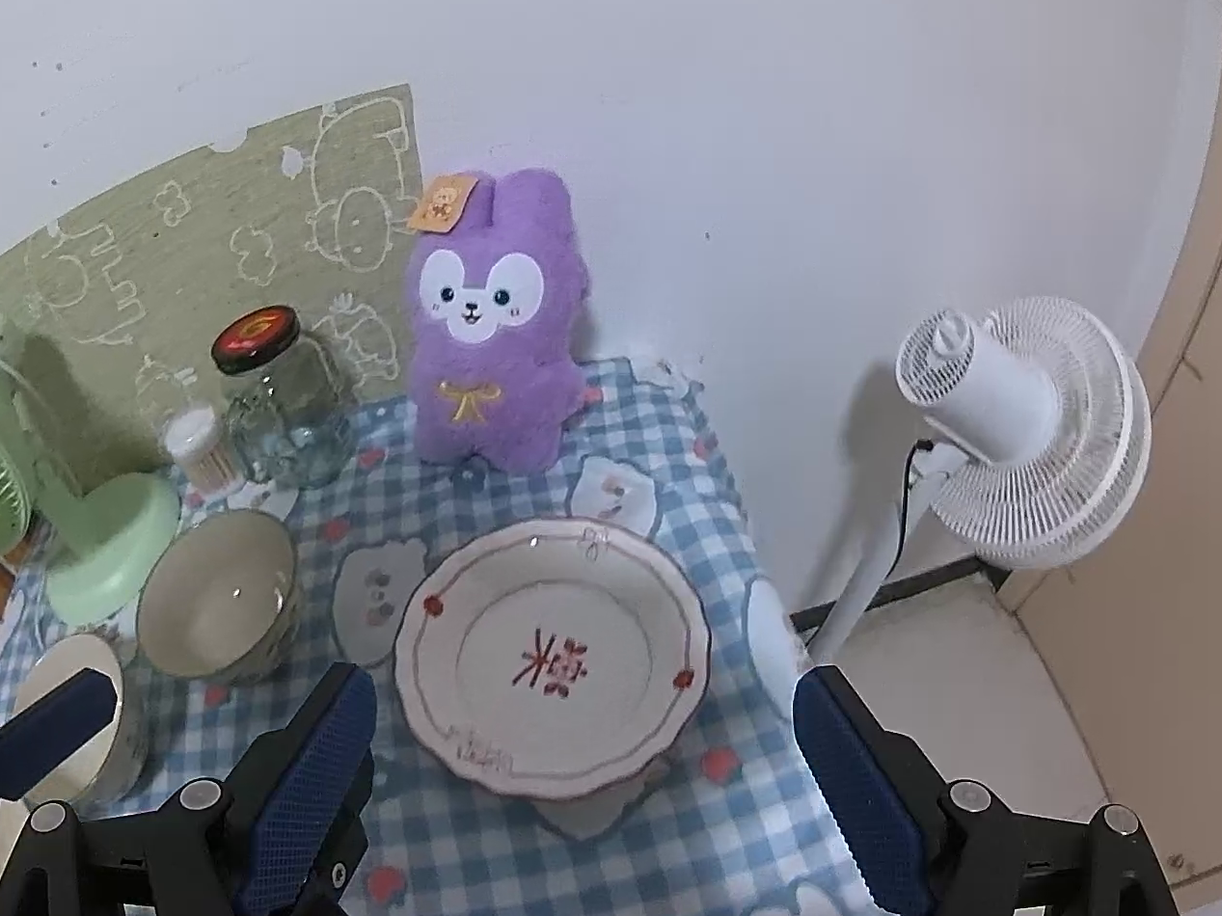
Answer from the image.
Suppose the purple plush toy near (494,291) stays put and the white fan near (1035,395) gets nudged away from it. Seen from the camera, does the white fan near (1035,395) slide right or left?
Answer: Right
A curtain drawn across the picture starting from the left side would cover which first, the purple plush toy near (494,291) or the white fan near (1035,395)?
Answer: The purple plush toy
